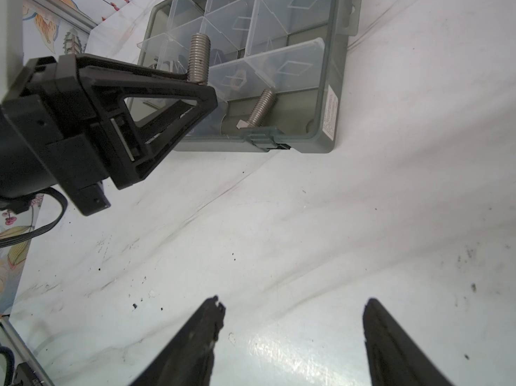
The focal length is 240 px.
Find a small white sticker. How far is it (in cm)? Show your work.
Pixel: (333, 100)
Edge pixels: (327, 135), (334, 91)
Apparent size = √((334 − 327)² + (135 − 91)²) = 45 px
Real size ≈ 3.4 cm
Depth = focal length × real size / apparent size = 240 × 3.4 / 45 = 18.1 cm
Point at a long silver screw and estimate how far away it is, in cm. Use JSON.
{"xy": [200, 44], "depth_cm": 18.5}
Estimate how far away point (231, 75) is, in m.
0.232
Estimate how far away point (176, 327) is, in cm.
26.1
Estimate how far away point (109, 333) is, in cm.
32.3
